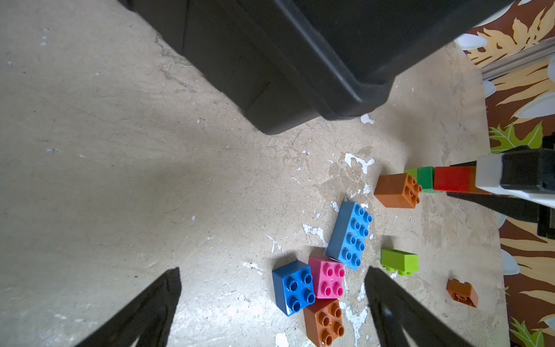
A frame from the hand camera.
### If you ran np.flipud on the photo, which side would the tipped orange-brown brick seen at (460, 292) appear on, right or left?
right

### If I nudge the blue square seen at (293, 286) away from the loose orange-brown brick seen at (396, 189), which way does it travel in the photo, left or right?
left

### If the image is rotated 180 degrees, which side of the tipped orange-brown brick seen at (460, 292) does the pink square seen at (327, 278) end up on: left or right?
right

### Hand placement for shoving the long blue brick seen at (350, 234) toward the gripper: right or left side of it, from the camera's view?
right

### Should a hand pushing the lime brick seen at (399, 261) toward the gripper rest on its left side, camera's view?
no

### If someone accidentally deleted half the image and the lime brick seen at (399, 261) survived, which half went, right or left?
left

